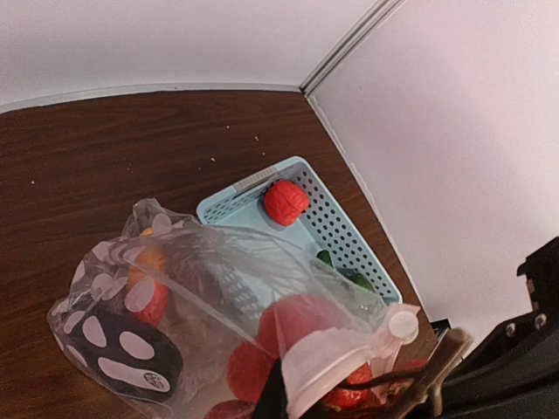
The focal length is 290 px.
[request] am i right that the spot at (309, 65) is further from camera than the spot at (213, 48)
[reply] yes
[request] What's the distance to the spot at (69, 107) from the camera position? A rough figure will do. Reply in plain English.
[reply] Measured from the camera, the spot at (69, 107) is 344 mm away.
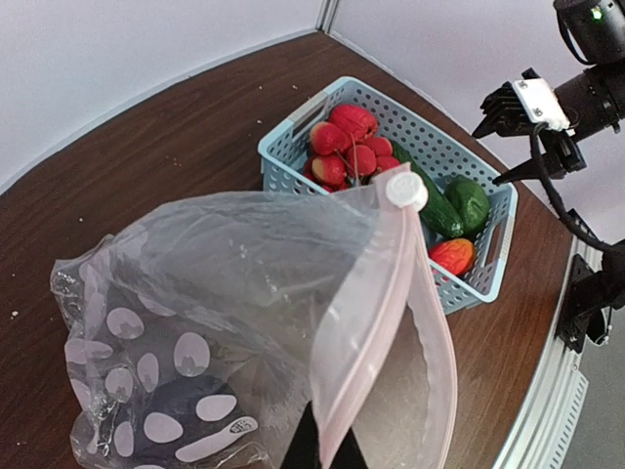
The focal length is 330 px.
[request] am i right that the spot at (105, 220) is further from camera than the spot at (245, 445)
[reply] yes
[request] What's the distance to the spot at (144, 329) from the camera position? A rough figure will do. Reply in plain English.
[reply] Measured from the camera, the spot at (144, 329) is 267 mm away.
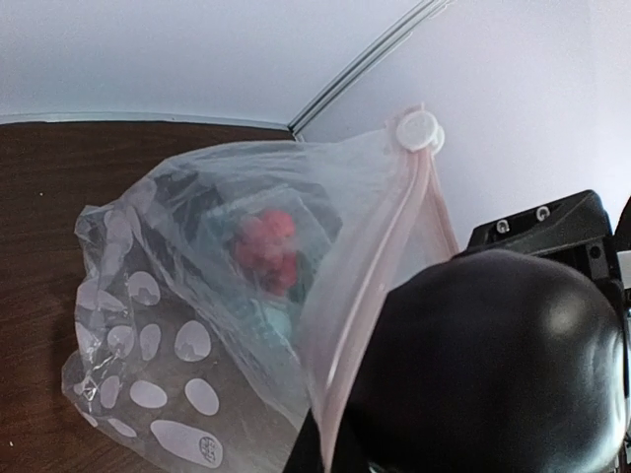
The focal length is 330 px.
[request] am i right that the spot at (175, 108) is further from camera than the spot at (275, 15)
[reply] yes
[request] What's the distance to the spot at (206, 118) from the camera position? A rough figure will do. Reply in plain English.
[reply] Measured from the camera, the spot at (206, 118) is 623 mm away.
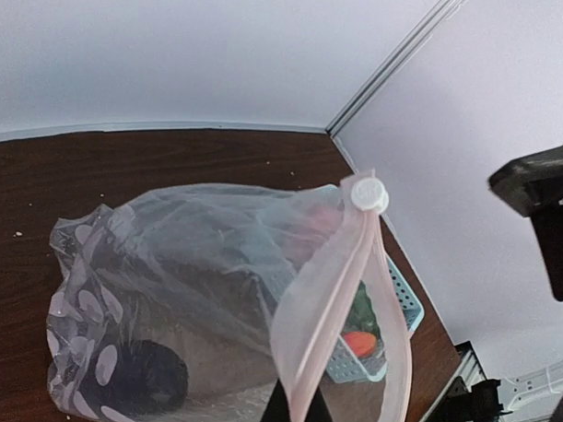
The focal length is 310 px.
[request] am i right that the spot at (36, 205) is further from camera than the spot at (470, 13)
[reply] no
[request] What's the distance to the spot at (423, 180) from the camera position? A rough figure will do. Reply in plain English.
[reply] Measured from the camera, the spot at (423, 180) is 706 mm away.
